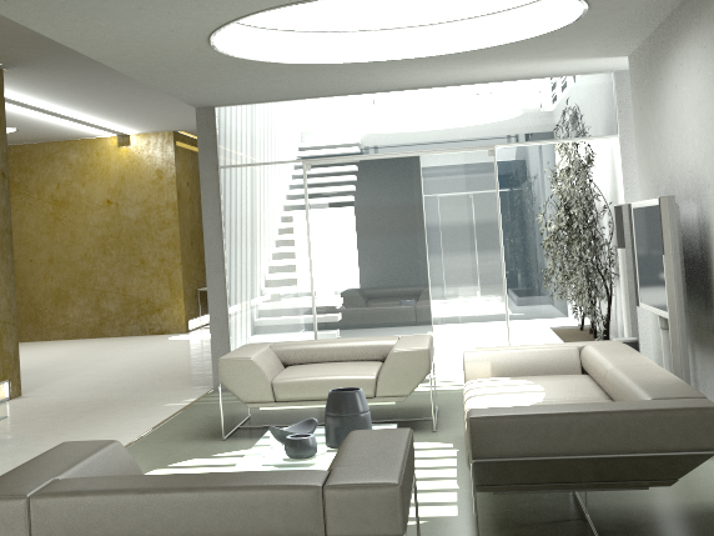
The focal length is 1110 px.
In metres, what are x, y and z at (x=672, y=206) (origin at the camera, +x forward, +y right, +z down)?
(6.59, 1.82, -0.36)

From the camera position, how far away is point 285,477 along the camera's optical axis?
3.65 metres

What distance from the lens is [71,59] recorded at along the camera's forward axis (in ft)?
35.0

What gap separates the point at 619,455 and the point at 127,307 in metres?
14.1

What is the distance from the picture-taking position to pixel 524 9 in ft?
26.1

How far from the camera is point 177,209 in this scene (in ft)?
58.4

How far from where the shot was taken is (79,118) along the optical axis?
15251 millimetres

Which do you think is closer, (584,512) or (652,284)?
(584,512)

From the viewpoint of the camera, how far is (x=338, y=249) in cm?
1038

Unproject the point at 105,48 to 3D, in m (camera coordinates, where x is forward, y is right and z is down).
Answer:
(7.09, -1.65, -1.44)

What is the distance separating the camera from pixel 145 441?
791cm

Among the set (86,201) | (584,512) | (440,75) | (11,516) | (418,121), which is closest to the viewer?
(11,516)

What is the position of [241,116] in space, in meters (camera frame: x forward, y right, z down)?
(10.46, -1.10, -1.44)

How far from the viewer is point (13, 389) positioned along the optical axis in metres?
10.8

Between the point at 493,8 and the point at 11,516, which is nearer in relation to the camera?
the point at 11,516

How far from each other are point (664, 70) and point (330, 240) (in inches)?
144

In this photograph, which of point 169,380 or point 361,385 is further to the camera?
point 169,380

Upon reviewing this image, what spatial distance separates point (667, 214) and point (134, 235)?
12548 mm

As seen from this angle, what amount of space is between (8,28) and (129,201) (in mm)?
8982

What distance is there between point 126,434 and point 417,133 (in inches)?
156

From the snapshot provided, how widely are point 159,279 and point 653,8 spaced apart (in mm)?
11941

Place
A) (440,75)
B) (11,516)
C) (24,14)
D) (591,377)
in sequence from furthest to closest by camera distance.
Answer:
(440,75), (591,377), (24,14), (11,516)

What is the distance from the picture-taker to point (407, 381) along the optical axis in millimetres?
7642
